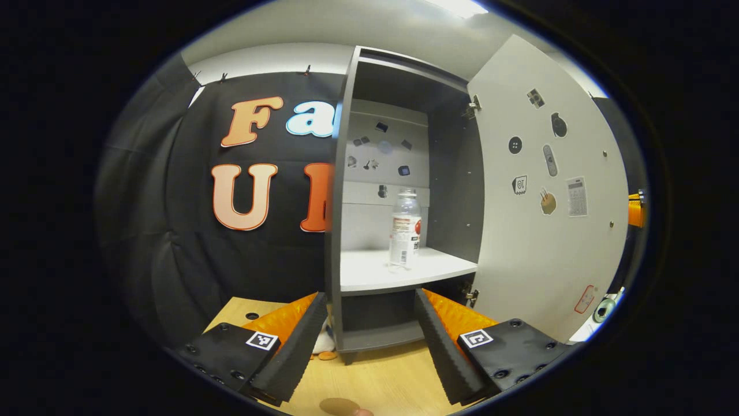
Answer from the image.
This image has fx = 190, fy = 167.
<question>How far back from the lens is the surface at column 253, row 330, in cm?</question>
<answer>The surface at column 253, row 330 is at a depth of 7.2 cm.</answer>
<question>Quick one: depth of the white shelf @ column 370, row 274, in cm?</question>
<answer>Looking through the camera, the white shelf @ column 370, row 274 is about 34.8 cm away.</answer>
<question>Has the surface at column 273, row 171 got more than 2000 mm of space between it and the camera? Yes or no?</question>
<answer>No.</answer>
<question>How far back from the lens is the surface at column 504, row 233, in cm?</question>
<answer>Relative to the camera, the surface at column 504, row 233 sits at a depth of 31.9 cm.</answer>
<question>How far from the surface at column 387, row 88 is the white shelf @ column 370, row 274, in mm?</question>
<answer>The white shelf @ column 370, row 274 and the surface at column 387, row 88 sit about 601 mm from each other.</answer>
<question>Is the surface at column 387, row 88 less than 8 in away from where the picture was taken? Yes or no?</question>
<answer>No.</answer>
